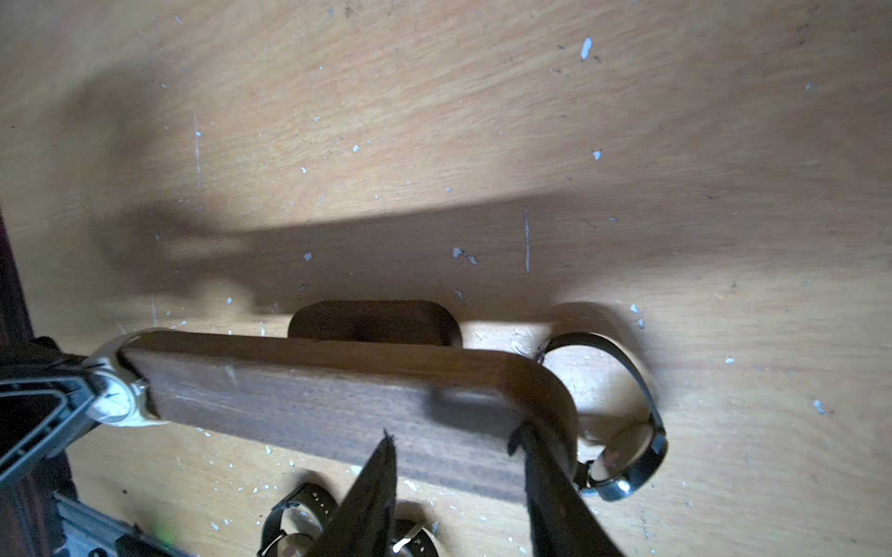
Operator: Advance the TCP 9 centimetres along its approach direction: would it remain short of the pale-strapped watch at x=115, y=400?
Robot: no
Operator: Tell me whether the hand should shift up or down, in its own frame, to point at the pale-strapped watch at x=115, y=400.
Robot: down
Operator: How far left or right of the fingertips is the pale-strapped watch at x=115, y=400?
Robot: left: 186 millimetres
